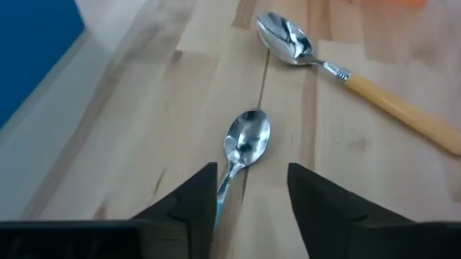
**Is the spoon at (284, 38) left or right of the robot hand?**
Pretty sure it's right.

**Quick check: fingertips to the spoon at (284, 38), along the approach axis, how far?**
12.2 centimetres along the approach axis.

